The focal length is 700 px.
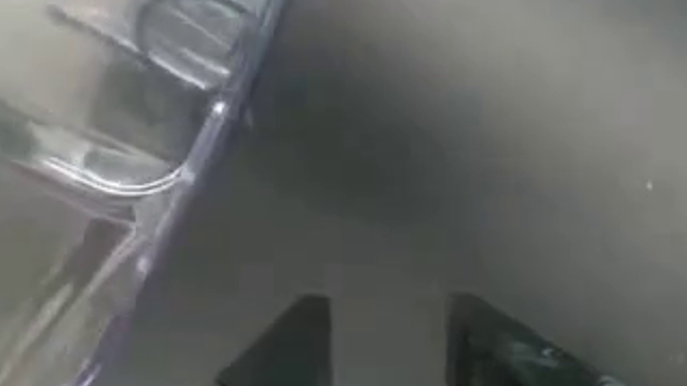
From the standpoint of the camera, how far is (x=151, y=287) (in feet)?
0.669

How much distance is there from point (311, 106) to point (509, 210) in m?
0.063

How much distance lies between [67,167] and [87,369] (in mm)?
63

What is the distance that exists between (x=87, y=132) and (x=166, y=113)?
0.078 feet

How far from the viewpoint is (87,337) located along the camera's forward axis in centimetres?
20.8

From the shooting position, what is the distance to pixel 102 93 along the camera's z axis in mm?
192

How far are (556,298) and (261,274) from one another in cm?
8.5

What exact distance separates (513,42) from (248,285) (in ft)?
0.330

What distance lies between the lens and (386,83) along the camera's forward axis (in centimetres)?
19.1

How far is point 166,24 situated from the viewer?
0.188 metres

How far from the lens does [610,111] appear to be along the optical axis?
0.192 metres

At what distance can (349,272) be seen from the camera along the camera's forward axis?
202mm

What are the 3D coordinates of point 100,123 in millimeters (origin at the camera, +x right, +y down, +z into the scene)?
(-69, -19, 194)

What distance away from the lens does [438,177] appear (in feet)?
0.643

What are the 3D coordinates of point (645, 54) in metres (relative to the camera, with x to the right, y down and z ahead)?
(0.080, -0.037, 0.189)

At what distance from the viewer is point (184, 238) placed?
0.201 meters

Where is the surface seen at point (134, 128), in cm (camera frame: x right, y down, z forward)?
(-5.9, -1.8, 19.4)

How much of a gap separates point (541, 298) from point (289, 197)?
0.078 m
